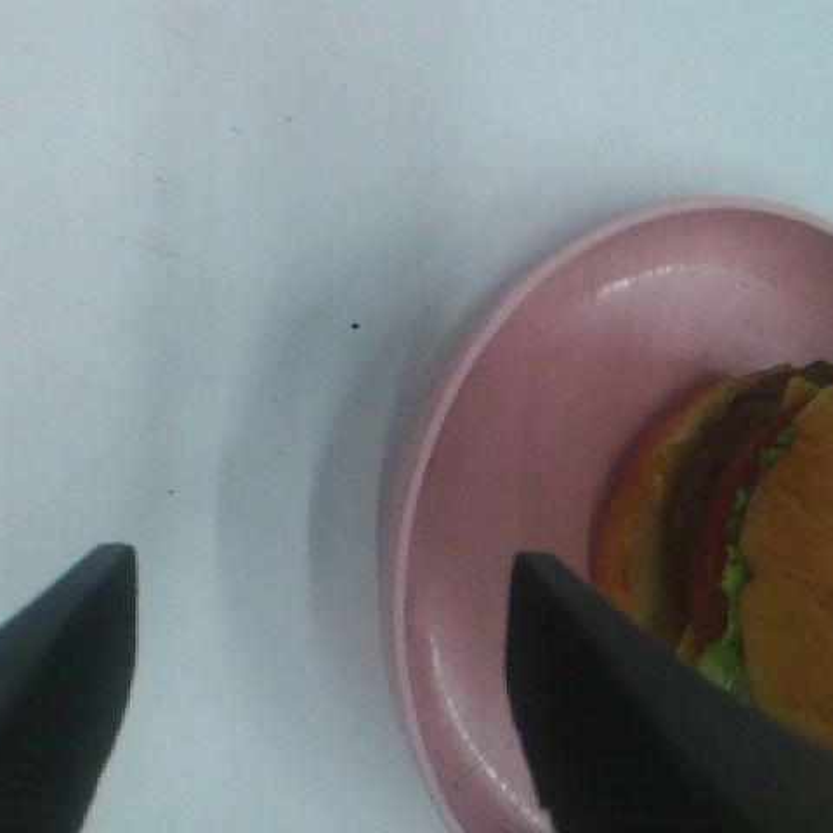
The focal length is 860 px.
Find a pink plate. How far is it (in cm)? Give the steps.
Position in the image: (542, 419)
Edge pixels: (408, 725), (776, 207)
Span in the image = sqrt((776 - 408)**2 + (725 - 207)**2) = 635 px
Actual span ~ 16.8 cm
Distance from the camera = focal length * actual span / span in the image = 860 * 16.8 / 635 = 22.8 cm
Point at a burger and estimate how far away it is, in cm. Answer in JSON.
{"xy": [806, 552], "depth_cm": 19.0}
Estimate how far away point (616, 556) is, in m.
0.25
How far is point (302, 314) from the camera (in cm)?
22.6
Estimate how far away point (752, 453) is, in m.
0.21
